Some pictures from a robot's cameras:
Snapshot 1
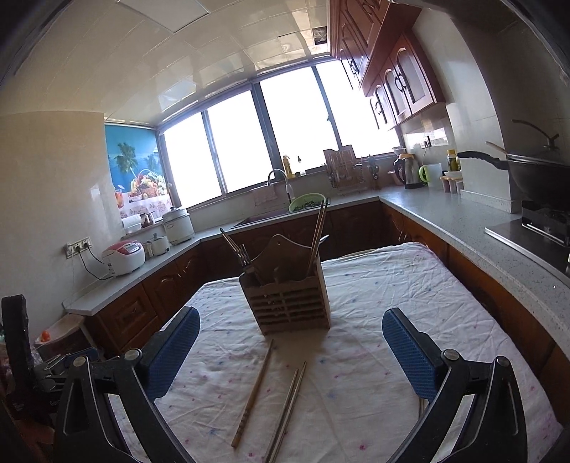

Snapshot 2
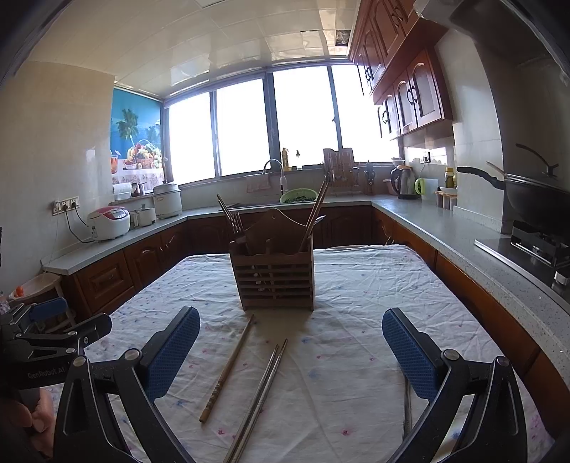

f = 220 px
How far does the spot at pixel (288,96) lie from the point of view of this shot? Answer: 193 cm.
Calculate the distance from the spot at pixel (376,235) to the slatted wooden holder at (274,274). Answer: Estimated: 111 cm.
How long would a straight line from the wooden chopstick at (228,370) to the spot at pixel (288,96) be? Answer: Roughly 241 cm in a straight line.
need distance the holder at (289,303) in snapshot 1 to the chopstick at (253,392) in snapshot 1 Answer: 17 cm
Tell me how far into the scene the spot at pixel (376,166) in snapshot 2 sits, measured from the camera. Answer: Approximately 177 cm.
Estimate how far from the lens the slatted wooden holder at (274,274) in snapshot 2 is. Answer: About 39 cm.
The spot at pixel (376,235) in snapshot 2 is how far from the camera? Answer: It's roughly 133 cm from the lens.
